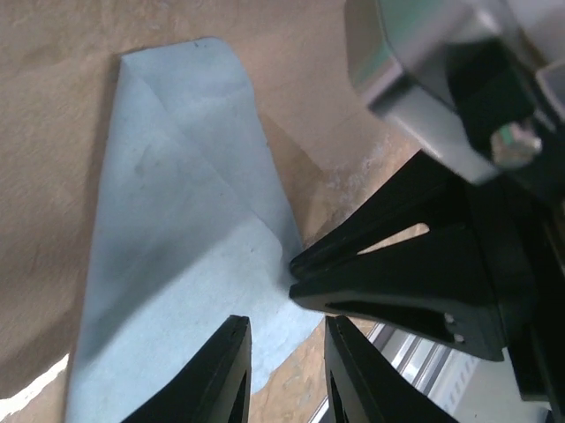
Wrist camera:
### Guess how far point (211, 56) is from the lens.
~119mm

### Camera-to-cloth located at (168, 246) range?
~116mm

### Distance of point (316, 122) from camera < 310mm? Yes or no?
yes

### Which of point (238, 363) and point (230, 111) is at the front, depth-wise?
point (238, 363)

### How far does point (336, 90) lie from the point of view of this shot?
~162mm

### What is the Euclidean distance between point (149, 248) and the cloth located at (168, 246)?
~6mm

